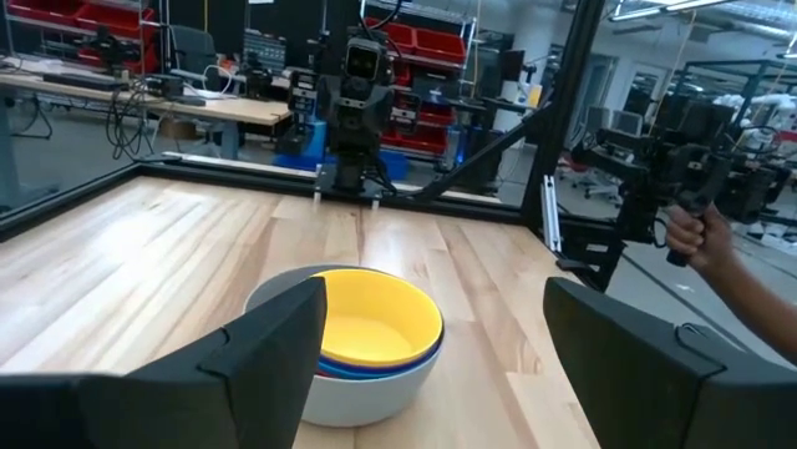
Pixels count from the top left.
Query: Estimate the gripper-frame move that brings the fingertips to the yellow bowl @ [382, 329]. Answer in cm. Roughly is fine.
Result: left by 3cm, down by 16cm and forward by 23cm
